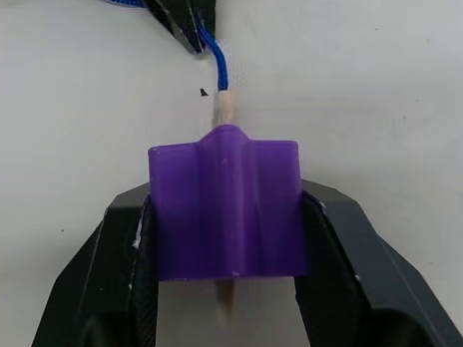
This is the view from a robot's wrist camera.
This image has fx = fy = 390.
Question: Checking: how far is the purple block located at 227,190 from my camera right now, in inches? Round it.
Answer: 3 in.

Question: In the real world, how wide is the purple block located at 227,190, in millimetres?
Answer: 30 mm.

